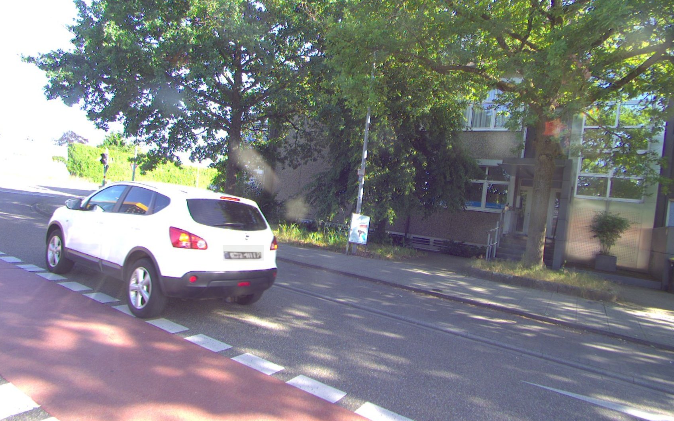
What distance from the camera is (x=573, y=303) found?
8.35 m

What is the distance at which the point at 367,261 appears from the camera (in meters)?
11.3

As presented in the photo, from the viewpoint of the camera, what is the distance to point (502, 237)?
53.6 feet

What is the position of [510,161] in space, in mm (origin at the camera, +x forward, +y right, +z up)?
(14967, 6668, 1796)

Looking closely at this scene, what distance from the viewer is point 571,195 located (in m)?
14.3

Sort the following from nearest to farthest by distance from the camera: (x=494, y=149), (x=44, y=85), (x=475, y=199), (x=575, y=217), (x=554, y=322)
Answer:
(x=554, y=322)
(x=44, y=85)
(x=575, y=217)
(x=494, y=149)
(x=475, y=199)

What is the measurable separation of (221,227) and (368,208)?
9.80 m

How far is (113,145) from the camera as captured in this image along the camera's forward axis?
74.7 meters

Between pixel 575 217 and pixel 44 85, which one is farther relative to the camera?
pixel 575 217

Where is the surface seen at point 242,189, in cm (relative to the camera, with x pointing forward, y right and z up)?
(1831, -437, 93)

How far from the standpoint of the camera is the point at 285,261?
5378mm

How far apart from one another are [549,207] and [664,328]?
3908 millimetres

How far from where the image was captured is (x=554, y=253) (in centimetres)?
1485

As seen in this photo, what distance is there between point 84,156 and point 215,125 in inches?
2223

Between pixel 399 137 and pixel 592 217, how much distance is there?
9060 mm

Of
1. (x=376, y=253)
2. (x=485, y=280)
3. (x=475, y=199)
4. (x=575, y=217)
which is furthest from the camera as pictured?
(x=475, y=199)

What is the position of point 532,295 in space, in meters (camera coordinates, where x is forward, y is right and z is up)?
(8.82, 4.44, -1.85)

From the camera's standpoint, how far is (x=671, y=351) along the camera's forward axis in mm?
6030

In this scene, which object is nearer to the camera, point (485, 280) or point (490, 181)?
point (485, 280)

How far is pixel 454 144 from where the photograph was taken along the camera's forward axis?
14.1m

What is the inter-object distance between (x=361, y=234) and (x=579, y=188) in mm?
10859

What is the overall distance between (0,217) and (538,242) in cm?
1606

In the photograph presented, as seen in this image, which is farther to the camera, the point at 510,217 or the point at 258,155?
the point at 258,155
